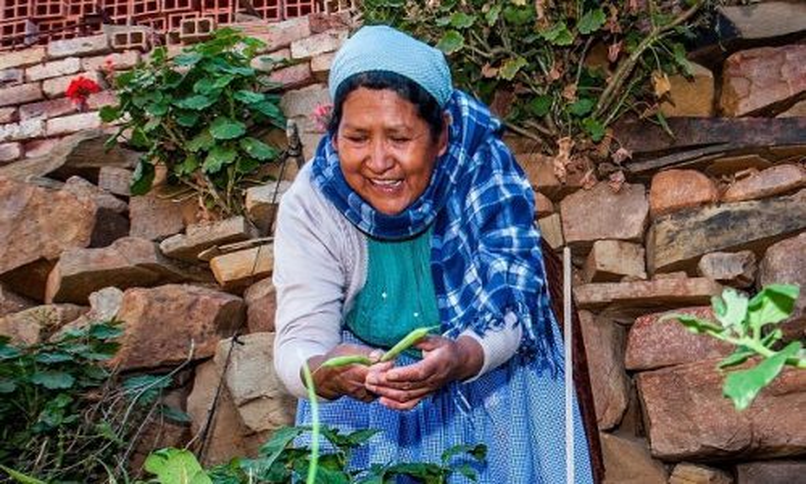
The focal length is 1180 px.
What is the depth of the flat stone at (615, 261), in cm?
337.7
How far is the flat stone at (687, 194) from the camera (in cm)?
340.4
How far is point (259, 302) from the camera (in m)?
3.494
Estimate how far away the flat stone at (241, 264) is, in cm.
358.0
